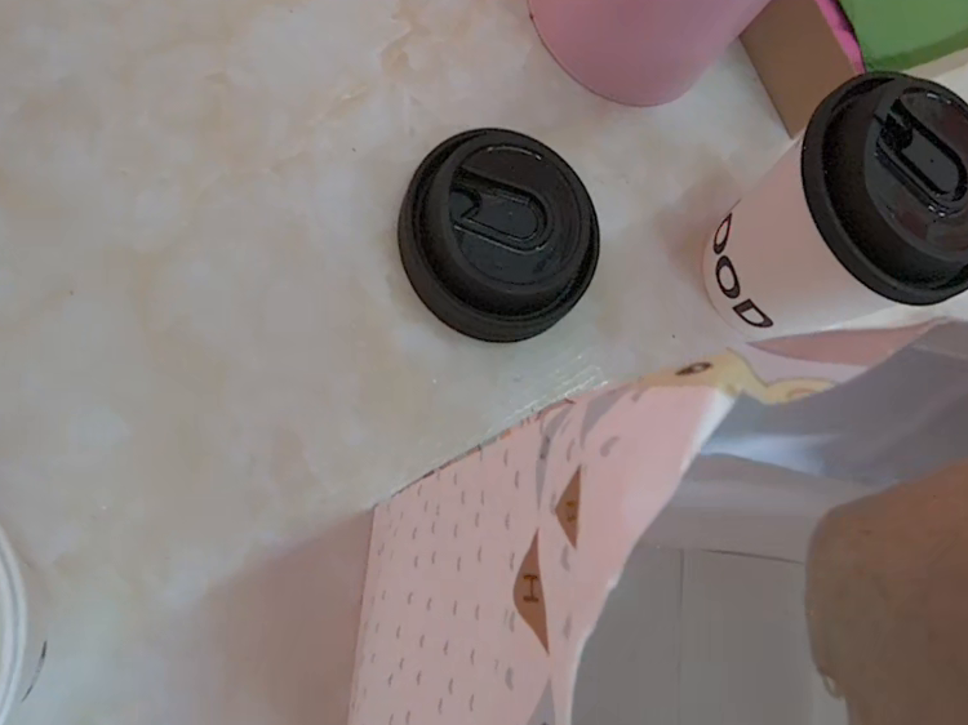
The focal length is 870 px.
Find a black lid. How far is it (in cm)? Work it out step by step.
Location: (500, 225)
Endpoints: (426, 304), (567, 164)
Size in pixels = sqrt((567 - 426)^2 + (304 - 164)^2) = 199 px
True size: about 8.6 cm
Distance = focal length * true size / size in pixels = 870 * 8.6 / 199 = 37.6 cm
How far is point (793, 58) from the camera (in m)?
0.450
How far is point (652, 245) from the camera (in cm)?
42.5
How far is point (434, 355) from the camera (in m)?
0.374
